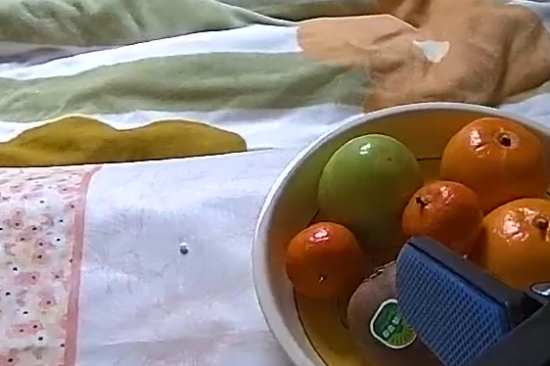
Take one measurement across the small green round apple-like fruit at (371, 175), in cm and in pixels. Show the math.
Actual size: about 4.9 cm
Endpoints: (347, 225), (391, 137)
Size in the image = sqrt((391 - 347)^2 + (225 - 137)^2) = 98 px
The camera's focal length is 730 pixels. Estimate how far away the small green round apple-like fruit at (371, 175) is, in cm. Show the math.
Depth = focal length * actual size / size in the image = 730 * 4.9 / 98 = 36.5 cm
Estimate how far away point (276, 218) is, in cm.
35.2
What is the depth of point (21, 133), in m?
0.753
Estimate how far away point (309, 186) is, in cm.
37.3
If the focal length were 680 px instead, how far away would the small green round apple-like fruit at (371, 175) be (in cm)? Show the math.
Depth = focal length * actual size / size in the image = 680 * 4.9 / 98 = 34.0 cm
